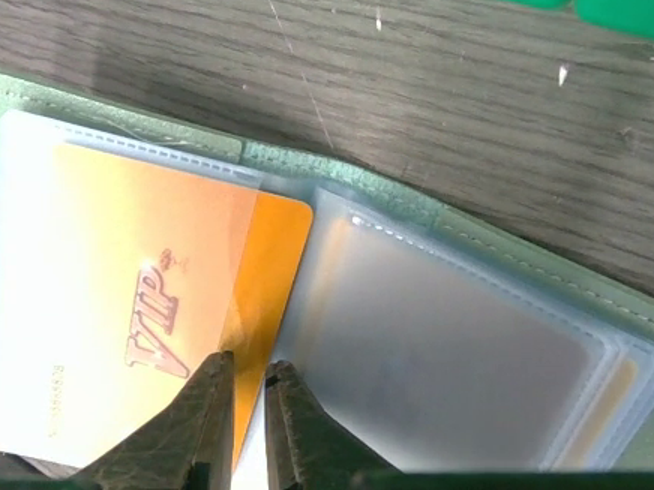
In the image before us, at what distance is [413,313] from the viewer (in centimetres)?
13.1

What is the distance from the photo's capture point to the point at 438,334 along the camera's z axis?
13.0cm

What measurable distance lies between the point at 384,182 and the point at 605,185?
40 mm

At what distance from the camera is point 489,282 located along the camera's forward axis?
0.400ft

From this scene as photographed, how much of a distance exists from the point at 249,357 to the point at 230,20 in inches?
2.95

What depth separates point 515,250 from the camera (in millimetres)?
125

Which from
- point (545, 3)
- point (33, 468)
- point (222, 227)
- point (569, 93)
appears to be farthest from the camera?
point (33, 468)

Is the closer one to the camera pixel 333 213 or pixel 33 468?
pixel 333 213

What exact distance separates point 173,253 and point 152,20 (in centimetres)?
5.5

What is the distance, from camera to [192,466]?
0.265ft

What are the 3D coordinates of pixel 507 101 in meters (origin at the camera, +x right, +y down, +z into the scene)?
(0.031, -0.025, 0.120)

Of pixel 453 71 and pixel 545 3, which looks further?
pixel 453 71

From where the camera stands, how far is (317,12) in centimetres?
13.2

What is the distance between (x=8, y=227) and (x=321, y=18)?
8.1 cm

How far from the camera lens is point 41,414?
158mm

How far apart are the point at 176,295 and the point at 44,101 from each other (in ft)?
0.16

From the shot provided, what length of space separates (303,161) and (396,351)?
0.144 feet

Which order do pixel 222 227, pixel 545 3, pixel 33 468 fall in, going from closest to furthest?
pixel 545 3, pixel 222 227, pixel 33 468

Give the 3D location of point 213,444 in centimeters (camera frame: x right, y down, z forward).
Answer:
(-1.8, 3.1, 9.9)

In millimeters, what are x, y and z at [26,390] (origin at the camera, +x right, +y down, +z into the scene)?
(-77, 37, 156)

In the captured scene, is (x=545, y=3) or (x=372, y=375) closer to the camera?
(x=545, y=3)

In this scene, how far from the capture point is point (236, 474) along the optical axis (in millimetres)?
165

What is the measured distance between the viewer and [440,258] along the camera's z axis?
4.92 inches
